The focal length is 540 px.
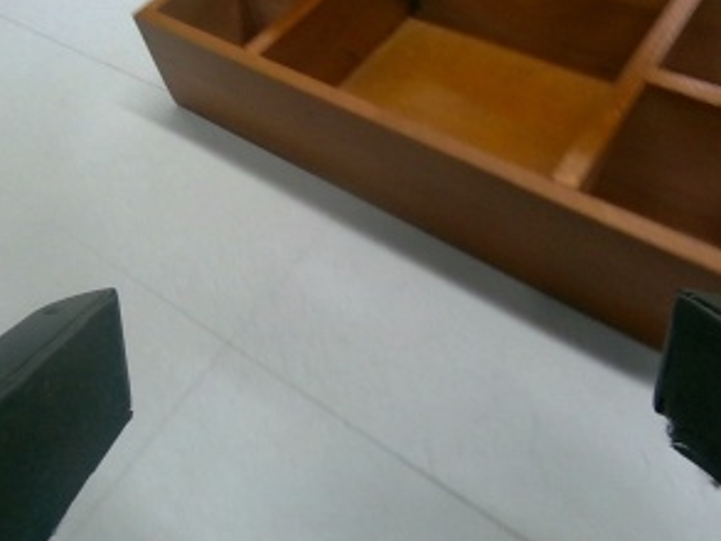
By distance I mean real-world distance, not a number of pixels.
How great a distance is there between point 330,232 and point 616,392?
120 millimetres

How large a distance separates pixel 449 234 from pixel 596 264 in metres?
0.056

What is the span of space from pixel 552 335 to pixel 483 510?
6.5 centimetres

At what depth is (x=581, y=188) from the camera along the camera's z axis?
0.169m

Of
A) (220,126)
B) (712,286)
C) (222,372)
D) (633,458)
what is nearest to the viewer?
(712,286)

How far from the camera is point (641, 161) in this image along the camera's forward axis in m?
0.205

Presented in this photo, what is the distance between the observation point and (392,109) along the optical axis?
0.252 m

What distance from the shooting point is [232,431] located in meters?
0.182

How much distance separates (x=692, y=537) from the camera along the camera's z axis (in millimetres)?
157

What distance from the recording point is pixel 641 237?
151 mm

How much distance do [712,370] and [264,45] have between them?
0.187 meters

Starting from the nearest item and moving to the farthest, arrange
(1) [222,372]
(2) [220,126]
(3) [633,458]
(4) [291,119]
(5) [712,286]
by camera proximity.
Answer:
(5) [712,286] → (3) [633,458] → (1) [222,372] → (4) [291,119] → (2) [220,126]

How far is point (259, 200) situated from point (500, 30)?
0.488 ft

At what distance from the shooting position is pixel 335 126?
0.199 m

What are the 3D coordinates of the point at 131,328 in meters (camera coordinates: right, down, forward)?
(-0.090, 0.023, 0.206)

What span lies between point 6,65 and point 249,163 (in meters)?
0.181

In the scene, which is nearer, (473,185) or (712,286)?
(712,286)

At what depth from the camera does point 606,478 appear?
6.57 inches

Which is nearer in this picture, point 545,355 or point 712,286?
point 712,286

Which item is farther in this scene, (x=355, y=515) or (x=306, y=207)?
(x=306, y=207)

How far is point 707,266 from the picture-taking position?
0.145 metres

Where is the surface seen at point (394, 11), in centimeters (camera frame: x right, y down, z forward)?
(1.7, -13.1, 27.2)

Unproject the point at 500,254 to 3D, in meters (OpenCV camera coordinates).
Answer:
(0.051, -0.006, 0.198)
